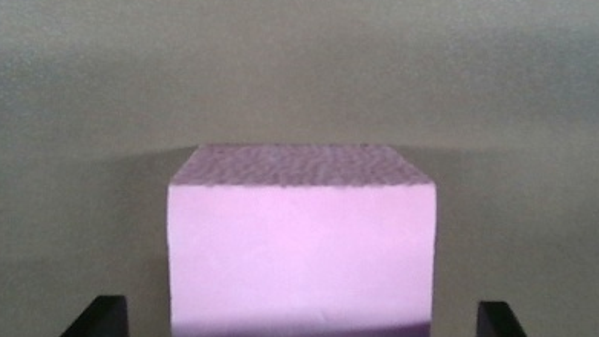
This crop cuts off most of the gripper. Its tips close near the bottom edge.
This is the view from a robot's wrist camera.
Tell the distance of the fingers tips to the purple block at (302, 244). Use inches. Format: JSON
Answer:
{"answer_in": 1.9}
